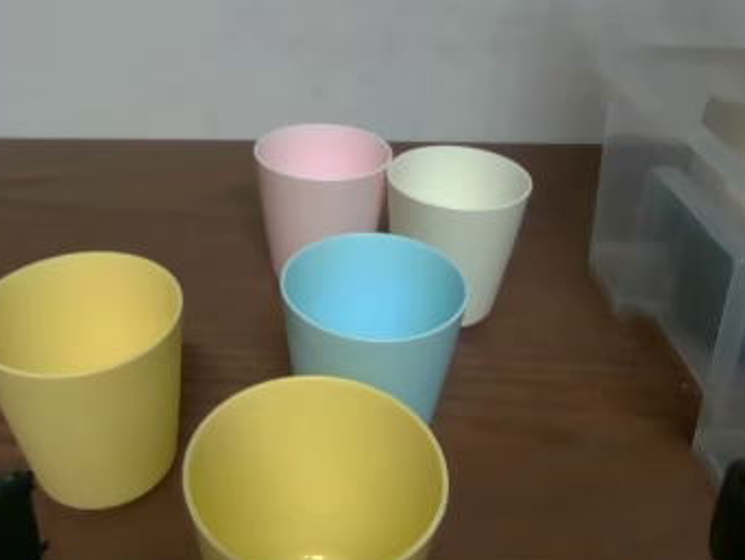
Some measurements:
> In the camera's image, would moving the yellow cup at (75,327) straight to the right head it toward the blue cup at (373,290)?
Yes
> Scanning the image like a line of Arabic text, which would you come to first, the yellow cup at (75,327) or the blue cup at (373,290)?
The blue cup
